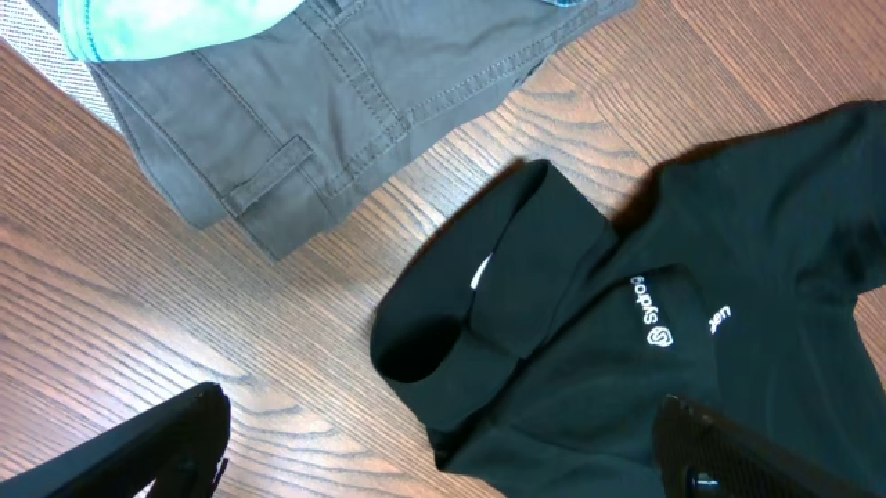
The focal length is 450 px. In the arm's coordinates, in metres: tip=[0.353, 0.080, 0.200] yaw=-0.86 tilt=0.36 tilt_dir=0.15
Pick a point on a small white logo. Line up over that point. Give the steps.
Small white logo: at (659, 338)
Spot straight below the gripper: (381, 252)
Offset right in the image: about 0.189 m
Offset up in the image: about -0.058 m
Image right, in the arm's axes = (cos(yaw), sin(yaw)) = (cos(-0.86), sin(-0.86)) = (0.652, -0.758)
Image up, in the arm's axes = (-sin(yaw), cos(yaw)) = (0.758, 0.652)
Move = offset right * image right + offset up * image up = 0.189 * (0.652, -0.758) + (-0.058) * (0.758, 0.652) = (0.079, -0.181) m
Goal = tip + move = (0.353, 0.080) + (0.079, -0.181) = (0.432, -0.101) m
Distance to move = sqrt(0.079^2 + (-0.181)^2) = 0.197 m
Lined up to begin with (within 0.02 m)? 0.197 >= 0.02, so no
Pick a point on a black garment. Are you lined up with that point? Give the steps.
Black garment: at (694, 310)
Spot straight below the gripper: (381, 252)
Offset right in the image: about 0.219 m
Offset up in the image: about -0.041 m
Image right, in the arm's axes = (cos(yaw), sin(yaw)) = (cos(-0.86), sin(-0.86)) = (0.652, -0.758)
Image up, in the arm's axes = (-sin(yaw), cos(yaw)) = (0.758, 0.652)
Move = offset right * image right + offset up * image up = 0.219 * (0.652, -0.758) + (-0.041) * (0.758, 0.652) = (0.112, -0.193) m
Goal = tip + move = (0.353, 0.080) + (0.112, -0.193) = (0.465, -0.113) m
Distance to move = sqrt(0.112^2 + (-0.193)^2) = 0.223 m
Lined up (within 0.02 m)? 0.223 >= 0.02, so no
